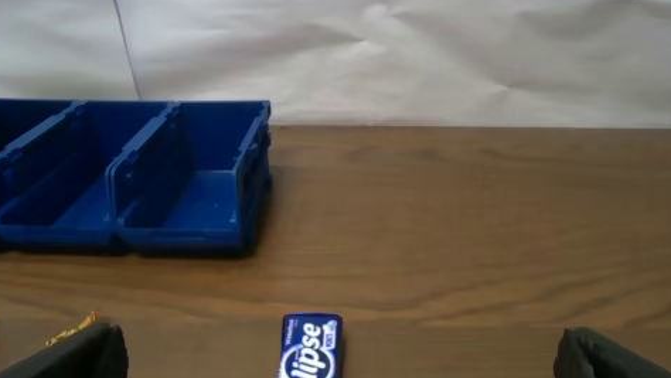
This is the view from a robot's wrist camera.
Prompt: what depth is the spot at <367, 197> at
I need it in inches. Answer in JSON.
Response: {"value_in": 18.0}

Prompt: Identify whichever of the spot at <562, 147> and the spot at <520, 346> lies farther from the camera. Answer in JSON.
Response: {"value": "spot at <562, 147>"}

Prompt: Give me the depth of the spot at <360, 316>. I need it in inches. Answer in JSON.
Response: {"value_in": 12.8}

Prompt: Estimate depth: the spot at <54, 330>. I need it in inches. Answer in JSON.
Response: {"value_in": 12.6}

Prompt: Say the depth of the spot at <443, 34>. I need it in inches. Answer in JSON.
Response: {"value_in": 20.6}

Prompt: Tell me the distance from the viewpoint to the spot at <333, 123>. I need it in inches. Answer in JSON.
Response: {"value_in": 23.3}

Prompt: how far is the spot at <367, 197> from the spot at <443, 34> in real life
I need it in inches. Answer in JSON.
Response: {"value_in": 8.5}

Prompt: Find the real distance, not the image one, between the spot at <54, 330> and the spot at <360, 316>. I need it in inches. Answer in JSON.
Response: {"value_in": 8.3}

